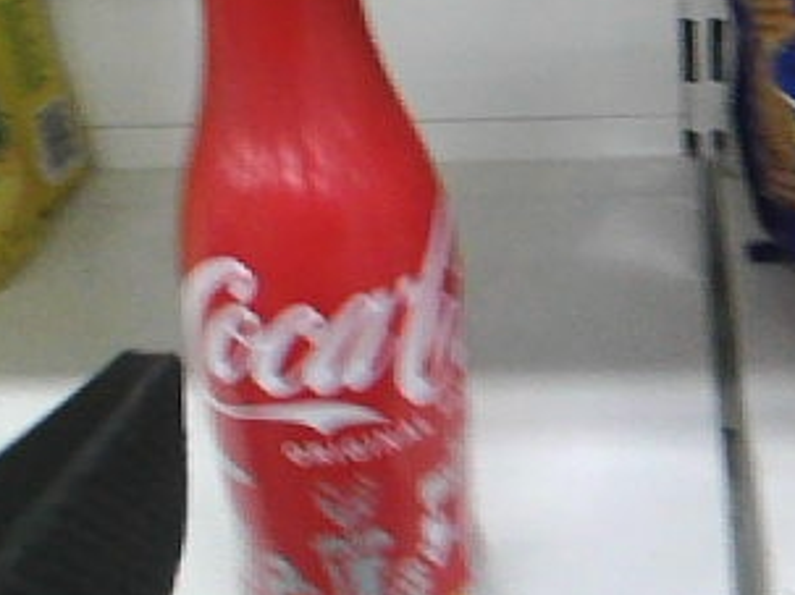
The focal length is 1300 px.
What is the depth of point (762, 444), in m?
0.357
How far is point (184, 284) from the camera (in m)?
0.234
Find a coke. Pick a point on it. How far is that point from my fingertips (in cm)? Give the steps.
Where the fingertips would meet: at (530, 451), depth ≈ 12.0 cm
Coke: at (324, 297), depth ≈ 22.5 cm
Ahead = object depth − fingertip depth = 22.5 − 12.0 = 10.5 cm
Right of the fingertips ≈ -3.6 cm
Down from the fingertips ≈ -0.1 cm
Total distance = √(ahead² + right² + down²) = √(10.5² + (-3.6)² + (-0.1)²) = 11.1 cm
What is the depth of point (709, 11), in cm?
53.2
